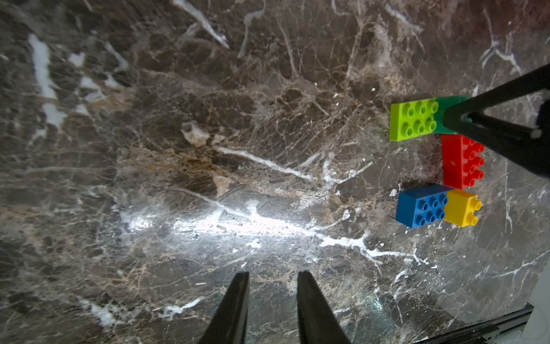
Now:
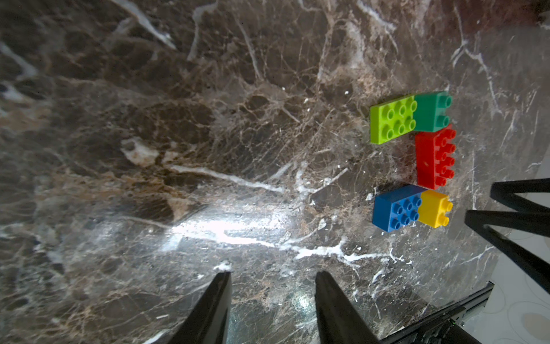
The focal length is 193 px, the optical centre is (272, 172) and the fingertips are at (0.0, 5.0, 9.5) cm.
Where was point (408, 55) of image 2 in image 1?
[435, 55]
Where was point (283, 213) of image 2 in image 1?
[310, 199]
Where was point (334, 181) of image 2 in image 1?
[359, 173]
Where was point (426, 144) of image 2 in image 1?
[453, 143]
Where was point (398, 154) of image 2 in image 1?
[424, 152]
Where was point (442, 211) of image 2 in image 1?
[470, 210]
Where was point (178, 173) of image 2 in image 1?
[223, 154]
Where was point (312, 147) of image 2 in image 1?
[339, 139]
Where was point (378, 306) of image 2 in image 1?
[400, 309]
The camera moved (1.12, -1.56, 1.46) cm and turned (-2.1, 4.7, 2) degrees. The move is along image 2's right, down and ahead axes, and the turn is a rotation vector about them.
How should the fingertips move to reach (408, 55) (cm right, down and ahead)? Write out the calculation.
In image 1: (435, 55)
Lens distortion: small
With the camera's turn undone = (435, 55) rotated by (2.1, -4.7, -2) degrees = (409, 48)
Disparity in y = 48 - 55 = -7 px, too small to triangulate
Depth by eye ≈ 17.9 cm
Right of the camera ≈ 12.7 cm
Down from the camera ≈ -10.2 cm
From the fingertips = (right, down, depth) - fingertips = (12.7, -10.2, 17.9) - (0.0, 5.0, 9.5) = (12.7, -15.2, 8.4) cm
If I closed now, would that point be between the fingertips? no
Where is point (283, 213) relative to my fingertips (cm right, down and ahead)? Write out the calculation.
In image 1: (310, 199)
Lens distortion: small, but non-square pixels can throw off triangulation
Depth by eye ≈ 15.7 cm
Right of the camera ≈ 0.9 cm
Down from the camera ≈ 3.1 cm
From the fingertips = (right, down, depth) - fingertips = (0.9, 3.1, 15.7) - (0.0, 5.0, 9.5) = (0.9, -1.9, 6.2) cm
If I closed now, would that point be between the fingertips? no
